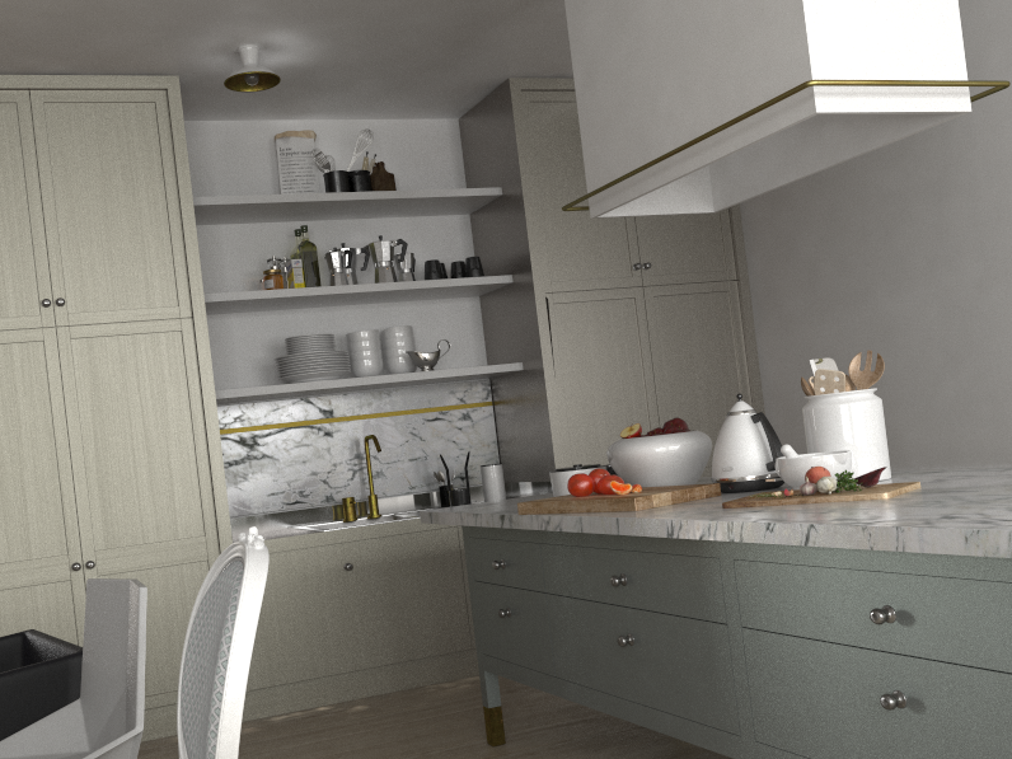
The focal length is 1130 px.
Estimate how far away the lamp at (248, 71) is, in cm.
393.6
